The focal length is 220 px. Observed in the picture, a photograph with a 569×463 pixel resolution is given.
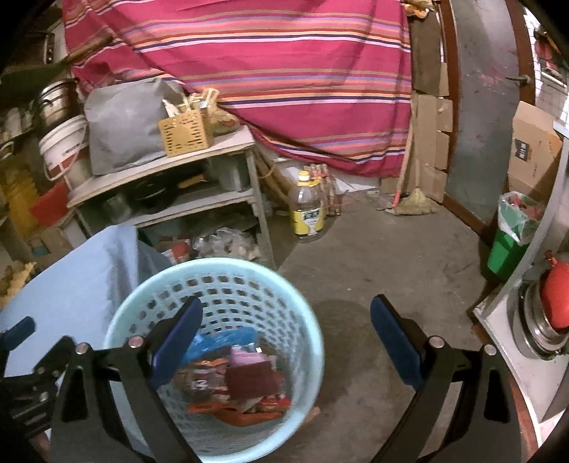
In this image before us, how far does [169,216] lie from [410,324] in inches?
32.28

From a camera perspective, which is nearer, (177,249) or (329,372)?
(329,372)

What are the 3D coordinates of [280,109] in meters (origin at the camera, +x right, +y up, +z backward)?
(-0.024, 0.564, -0.879)

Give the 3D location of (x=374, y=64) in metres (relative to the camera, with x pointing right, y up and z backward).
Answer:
(0.458, 0.873, -0.807)

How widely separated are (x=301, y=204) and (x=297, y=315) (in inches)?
30.97

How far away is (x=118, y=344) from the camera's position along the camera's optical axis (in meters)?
0.18

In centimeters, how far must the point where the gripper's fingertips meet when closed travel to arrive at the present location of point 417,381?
8.9

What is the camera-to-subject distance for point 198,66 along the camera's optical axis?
0.67 metres

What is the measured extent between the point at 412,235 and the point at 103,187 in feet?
4.57

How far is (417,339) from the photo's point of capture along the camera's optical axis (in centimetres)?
6.9

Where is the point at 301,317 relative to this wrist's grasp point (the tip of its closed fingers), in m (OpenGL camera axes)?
(0.015, -0.048, -0.080)

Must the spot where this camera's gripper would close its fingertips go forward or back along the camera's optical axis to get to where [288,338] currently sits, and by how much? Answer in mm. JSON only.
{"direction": "forward", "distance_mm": 144}

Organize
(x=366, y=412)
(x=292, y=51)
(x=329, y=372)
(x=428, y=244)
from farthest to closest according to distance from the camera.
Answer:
(x=428, y=244) → (x=292, y=51) → (x=329, y=372) → (x=366, y=412)

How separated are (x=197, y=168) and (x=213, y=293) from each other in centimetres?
66.7

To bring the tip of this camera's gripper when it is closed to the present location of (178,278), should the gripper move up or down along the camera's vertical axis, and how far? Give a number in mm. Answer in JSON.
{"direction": "down", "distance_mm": 24}

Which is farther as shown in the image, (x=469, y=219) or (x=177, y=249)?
(x=469, y=219)

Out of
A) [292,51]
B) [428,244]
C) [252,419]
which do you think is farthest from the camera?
[428,244]

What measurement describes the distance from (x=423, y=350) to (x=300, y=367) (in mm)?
205

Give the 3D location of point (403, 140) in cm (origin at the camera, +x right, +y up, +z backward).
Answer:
(74.5, 58.8, -114.2)

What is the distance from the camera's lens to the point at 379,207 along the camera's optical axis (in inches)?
49.35

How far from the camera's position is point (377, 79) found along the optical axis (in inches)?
33.88

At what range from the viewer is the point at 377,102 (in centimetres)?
94.5

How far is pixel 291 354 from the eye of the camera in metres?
0.28

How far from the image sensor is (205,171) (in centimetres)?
81.5

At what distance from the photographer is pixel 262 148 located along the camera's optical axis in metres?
1.03

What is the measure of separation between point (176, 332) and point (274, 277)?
16.9 cm

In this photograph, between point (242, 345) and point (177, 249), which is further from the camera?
point (177, 249)
